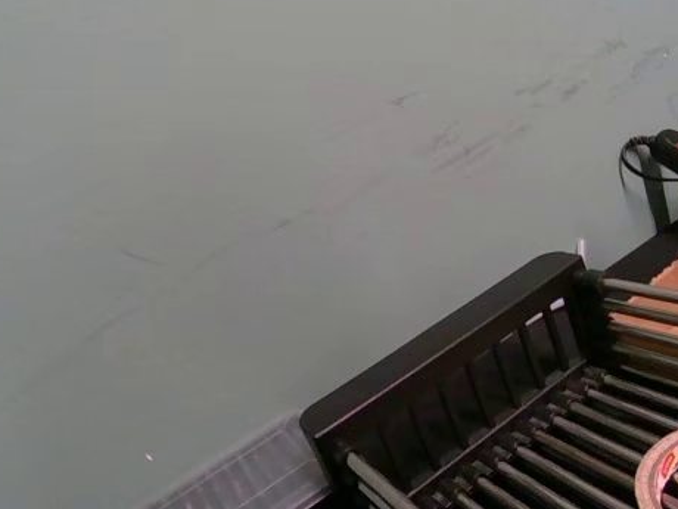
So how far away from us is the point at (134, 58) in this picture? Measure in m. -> 0.365 m
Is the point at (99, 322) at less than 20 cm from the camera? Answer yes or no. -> no
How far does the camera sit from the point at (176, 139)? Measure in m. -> 0.383 m
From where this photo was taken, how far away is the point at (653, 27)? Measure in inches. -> 21.7 in
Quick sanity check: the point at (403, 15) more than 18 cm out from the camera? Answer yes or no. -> yes
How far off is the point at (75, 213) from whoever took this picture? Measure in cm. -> 36.3 cm
